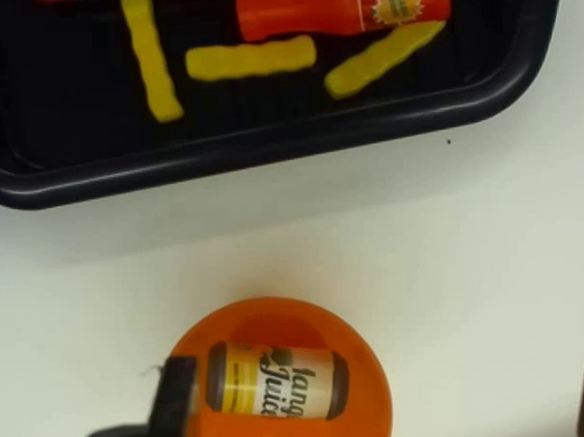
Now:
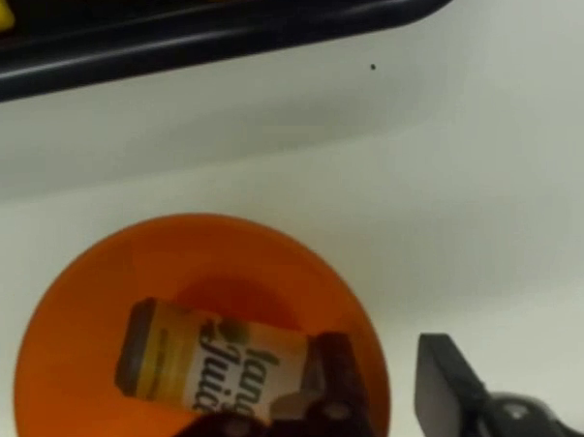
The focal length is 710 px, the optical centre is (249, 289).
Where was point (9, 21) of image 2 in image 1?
[180, 114]
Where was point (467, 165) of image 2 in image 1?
[516, 210]
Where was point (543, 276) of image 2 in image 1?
[572, 288]
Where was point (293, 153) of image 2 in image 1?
[389, 203]
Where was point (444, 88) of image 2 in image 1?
[498, 154]
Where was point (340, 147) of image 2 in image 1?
[423, 199]
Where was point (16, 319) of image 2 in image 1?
[186, 329]
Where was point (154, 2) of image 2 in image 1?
[287, 98]
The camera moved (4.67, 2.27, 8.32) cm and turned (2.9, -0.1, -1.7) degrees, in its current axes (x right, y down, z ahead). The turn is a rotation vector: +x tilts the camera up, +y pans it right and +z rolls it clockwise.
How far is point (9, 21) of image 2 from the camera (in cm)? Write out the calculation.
In image 1: (180, 114)
Lens distortion: small
With the camera's turn undone = (180, 114) rotated by (-2.9, 0.1, 1.7) degrees = (187, 150)
Shift in x = 187 - 9 = 178 px
Pixels from centre = 187 - 249 = -62 px
Depth = (focal length * move right - pixels from centre * move ahead) / shift = (710 * 4.67 - (-62) * 8.32) / 178 = (3315.7 - (-515.84)) / 178 = 3831.54 / 178 = 21.5 cm
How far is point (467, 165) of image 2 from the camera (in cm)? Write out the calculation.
In image 1: (516, 210)
Lens distortion: small
With the camera's turn undone = (516, 210) rotated by (-2.9, 0.1, 1.7) degrees = (518, 254)
Shift in y = 254 - 165 = 89 px
Pixels from centre = 254 - 289 = -35 px
Depth = (focal length * move down - pixels from centre * move ahead) / shift = (710 * 2.27 - (-35) * 8.32) / 89 = (1611.7 - (-291.2)) / 89 = 1902.9 / 89 = 21.4 cm
